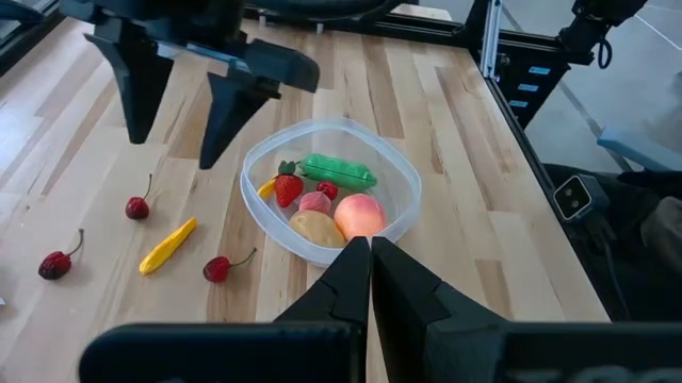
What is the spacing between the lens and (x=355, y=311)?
0.198 feet

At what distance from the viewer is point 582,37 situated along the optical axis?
70.2cm

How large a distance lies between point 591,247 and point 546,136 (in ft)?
6.209

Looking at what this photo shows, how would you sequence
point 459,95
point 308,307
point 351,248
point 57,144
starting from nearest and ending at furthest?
point 308,307 → point 351,248 → point 57,144 → point 459,95

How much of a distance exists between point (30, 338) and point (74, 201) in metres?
0.136

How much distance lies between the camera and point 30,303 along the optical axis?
282mm

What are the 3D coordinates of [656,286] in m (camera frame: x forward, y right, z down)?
(0.368, 0.337, 0.099)

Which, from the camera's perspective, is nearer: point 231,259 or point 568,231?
point 231,259

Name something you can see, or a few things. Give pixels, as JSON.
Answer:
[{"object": "round clear tupperware", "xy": [331, 192]}]

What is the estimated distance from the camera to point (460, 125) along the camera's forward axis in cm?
53.3

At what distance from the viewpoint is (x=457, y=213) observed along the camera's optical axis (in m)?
0.418

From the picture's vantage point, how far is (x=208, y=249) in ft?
1.110

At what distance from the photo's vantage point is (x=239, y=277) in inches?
12.84

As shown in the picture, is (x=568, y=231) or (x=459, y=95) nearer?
(x=568, y=231)

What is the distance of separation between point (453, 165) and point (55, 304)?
0.451 m

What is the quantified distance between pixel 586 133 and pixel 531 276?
221.7 cm

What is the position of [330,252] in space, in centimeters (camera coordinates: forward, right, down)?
(32.0, -1.2, 5.4)

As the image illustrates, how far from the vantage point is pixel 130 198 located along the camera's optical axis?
360 mm
